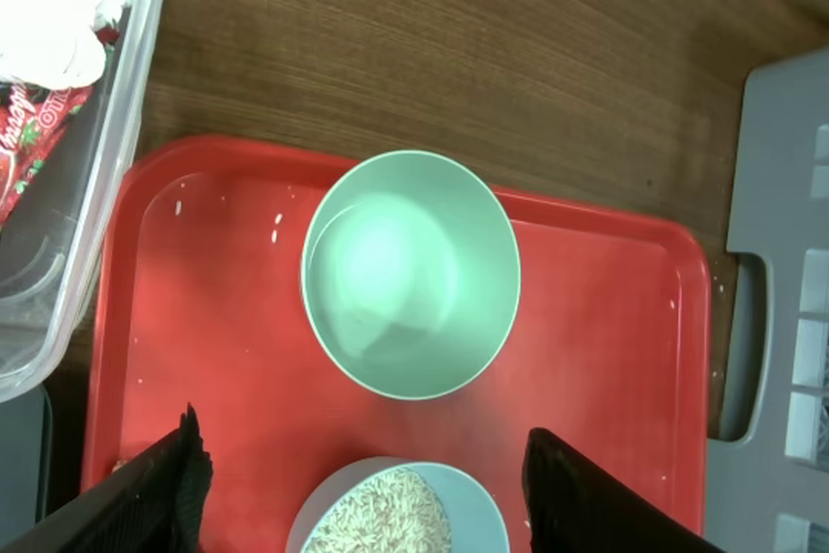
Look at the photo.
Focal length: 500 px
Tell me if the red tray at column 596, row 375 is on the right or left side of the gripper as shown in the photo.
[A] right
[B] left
A
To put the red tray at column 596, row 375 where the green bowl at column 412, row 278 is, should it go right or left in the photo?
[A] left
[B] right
A
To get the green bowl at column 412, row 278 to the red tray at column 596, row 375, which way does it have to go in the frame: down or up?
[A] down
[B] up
A
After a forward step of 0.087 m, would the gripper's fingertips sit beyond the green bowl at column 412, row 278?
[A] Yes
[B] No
B
